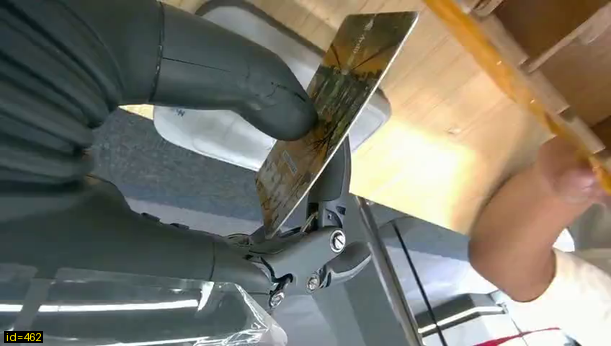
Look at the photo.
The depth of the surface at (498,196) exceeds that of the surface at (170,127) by 9 inches.
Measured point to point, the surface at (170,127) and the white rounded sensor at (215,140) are 1 inch apart.
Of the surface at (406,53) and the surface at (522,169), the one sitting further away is the surface at (522,169).
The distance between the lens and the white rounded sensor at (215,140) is 7 inches.
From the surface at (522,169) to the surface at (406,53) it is 10 inches.
